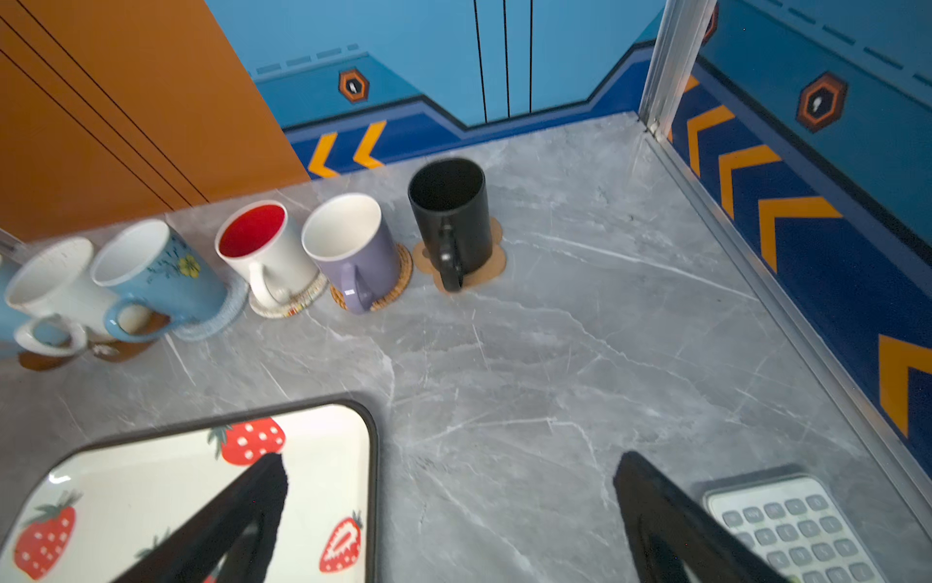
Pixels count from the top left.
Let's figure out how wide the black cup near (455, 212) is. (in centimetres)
about 7.3 centimetres

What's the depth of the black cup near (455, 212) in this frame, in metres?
about 0.309 metres

